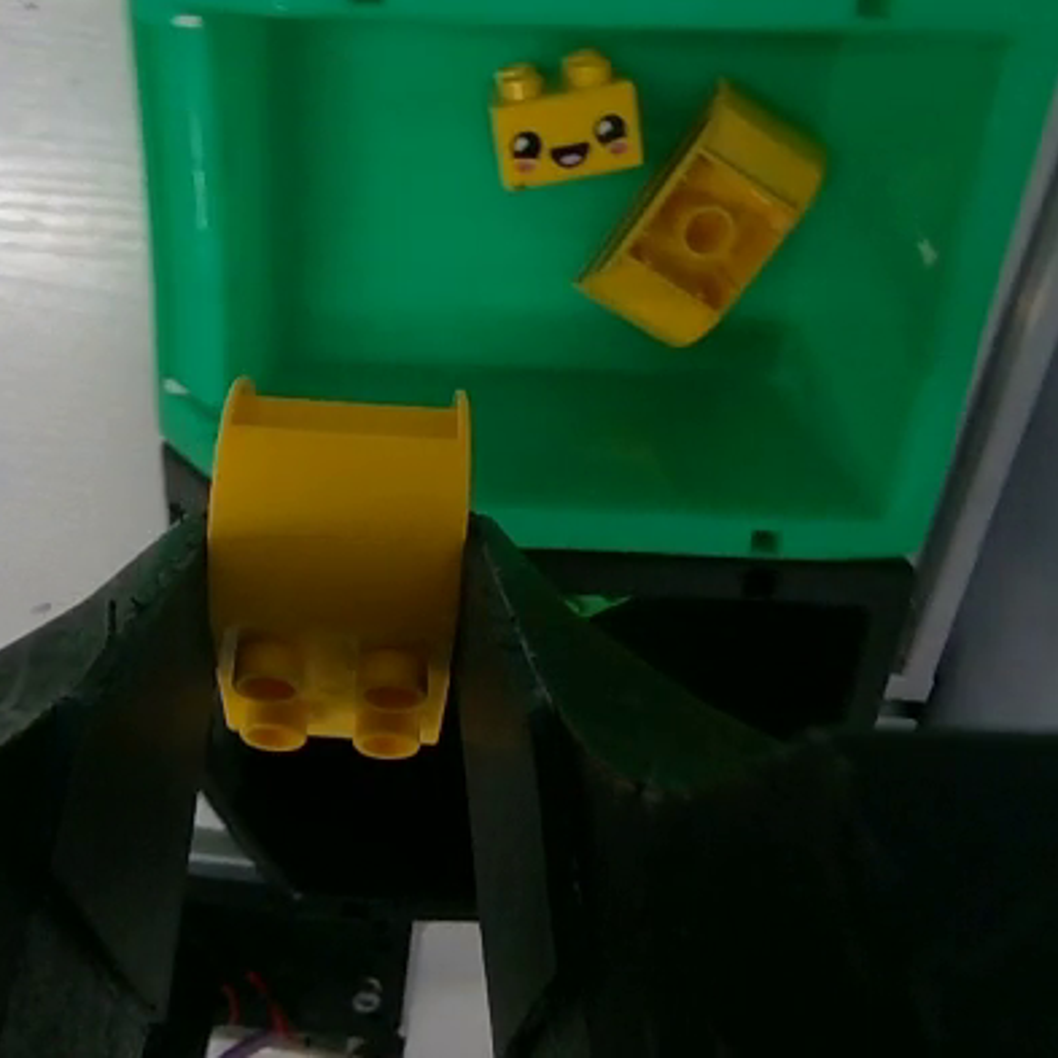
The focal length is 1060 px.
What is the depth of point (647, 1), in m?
0.183
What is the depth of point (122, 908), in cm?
9.2
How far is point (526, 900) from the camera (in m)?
0.072
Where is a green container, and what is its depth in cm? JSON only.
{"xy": [343, 243], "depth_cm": 28.3}
